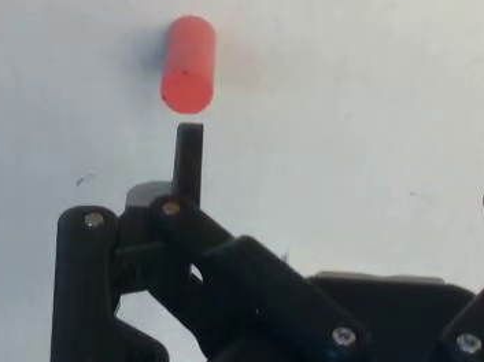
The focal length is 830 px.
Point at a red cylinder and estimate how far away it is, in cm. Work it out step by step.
Position in the image: (188, 74)
Edges: (164, 63), (212, 65)
Size in the image = √((212 − 164)² + (65 − 63)²) = 48 px
Physical size ≈ 2.6 cm
Depth = focal length × physical size / size in the image = 830 × 2.6 / 48 = 45.0 cm
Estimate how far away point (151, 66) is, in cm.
51.1
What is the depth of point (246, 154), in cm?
55.4
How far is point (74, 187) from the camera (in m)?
0.57
